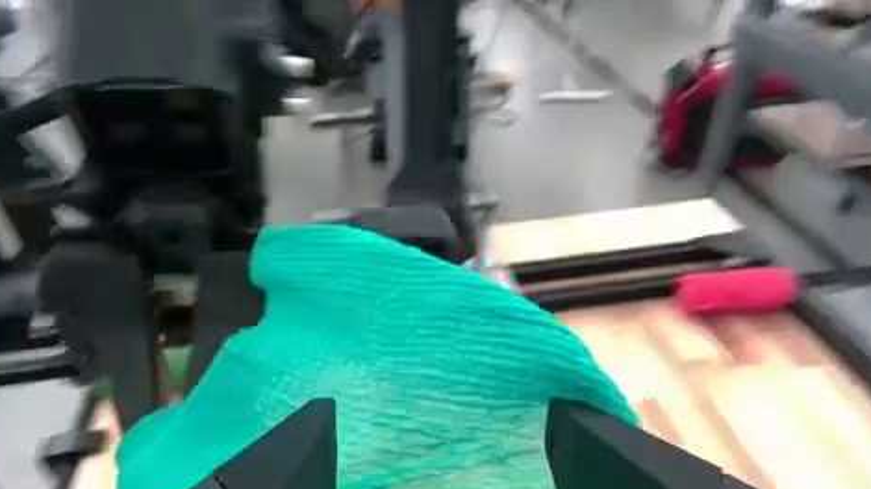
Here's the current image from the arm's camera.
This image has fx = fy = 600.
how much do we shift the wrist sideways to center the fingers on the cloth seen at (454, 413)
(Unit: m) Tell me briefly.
I'd say 0.003 m to the right.
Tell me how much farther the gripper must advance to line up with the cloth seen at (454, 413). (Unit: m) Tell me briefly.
Around 0.015 m forward.
